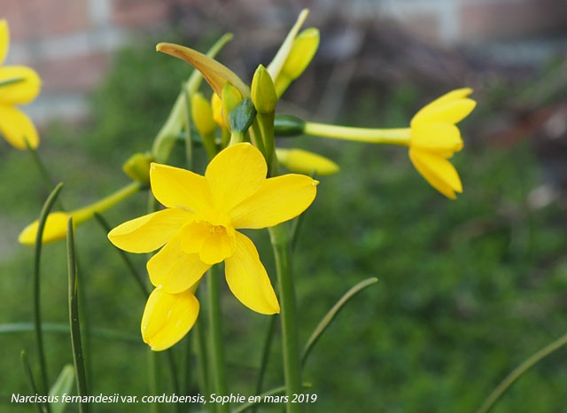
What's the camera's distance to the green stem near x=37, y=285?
14.9 cm
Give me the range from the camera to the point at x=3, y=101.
16.8 cm
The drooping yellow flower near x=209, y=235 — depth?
12.9 cm
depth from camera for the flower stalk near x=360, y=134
15.5 cm
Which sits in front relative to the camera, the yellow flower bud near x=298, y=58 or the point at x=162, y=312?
the point at x=162, y=312
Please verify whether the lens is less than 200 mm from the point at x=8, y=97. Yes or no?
yes
